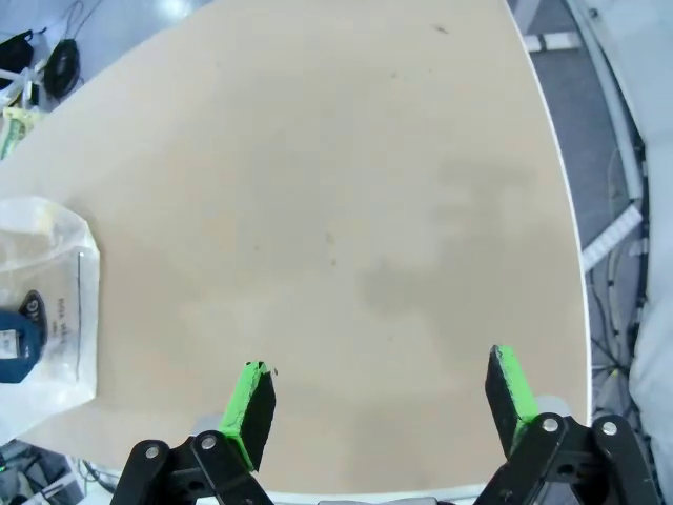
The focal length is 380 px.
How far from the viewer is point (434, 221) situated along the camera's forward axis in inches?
12.43

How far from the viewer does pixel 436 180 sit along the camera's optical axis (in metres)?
0.31

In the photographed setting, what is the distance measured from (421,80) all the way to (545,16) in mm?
1225

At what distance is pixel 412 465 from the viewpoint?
33.5 cm

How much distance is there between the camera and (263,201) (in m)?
0.37

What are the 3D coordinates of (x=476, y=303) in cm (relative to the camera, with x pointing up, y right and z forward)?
(-3.3, 12.4, 30.8)

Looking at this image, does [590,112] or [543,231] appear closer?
[543,231]

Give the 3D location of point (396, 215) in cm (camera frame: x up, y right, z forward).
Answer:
(4.2, 5.7, 32.6)

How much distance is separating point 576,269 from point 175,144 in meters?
0.43

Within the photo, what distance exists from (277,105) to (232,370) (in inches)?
11.01

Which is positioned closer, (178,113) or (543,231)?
(543,231)

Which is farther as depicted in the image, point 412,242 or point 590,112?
point 590,112

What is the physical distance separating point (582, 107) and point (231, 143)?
1.21m

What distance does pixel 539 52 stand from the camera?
1.04 meters

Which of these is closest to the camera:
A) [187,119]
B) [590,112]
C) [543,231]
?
[543,231]

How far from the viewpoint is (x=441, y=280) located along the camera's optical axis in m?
0.32

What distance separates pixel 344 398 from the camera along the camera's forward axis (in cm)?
35.4

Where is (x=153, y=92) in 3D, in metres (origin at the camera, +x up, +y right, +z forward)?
(0.217, -0.224, 0.415)

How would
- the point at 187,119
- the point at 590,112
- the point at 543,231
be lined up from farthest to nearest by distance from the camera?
the point at 590,112 > the point at 187,119 > the point at 543,231

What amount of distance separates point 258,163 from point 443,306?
0.22 meters

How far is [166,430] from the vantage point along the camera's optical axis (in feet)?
1.44

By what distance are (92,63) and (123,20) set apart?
13.45 inches

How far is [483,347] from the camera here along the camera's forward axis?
307mm
